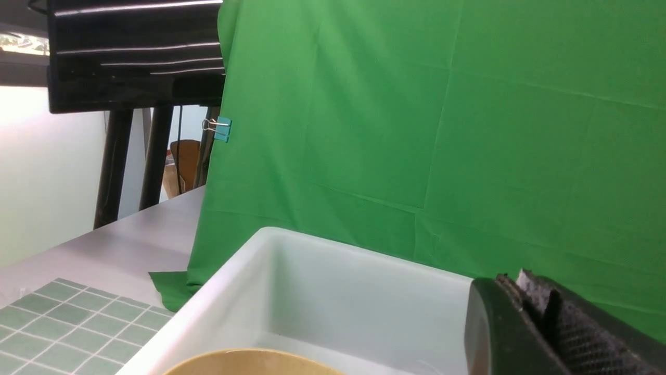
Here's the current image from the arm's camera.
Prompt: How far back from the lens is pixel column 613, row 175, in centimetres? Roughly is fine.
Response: 58 cm.

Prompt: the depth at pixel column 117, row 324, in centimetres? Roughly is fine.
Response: 56 cm.

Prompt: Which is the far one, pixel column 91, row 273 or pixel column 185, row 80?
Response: Pixel column 185, row 80.

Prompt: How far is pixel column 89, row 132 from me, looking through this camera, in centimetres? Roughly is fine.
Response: 199 cm.

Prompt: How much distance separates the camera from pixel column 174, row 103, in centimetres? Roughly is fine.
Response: 82 cm.

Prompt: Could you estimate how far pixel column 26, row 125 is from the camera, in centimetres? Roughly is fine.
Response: 168 cm.

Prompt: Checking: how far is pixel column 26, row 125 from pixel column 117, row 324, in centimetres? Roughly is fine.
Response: 146 cm.

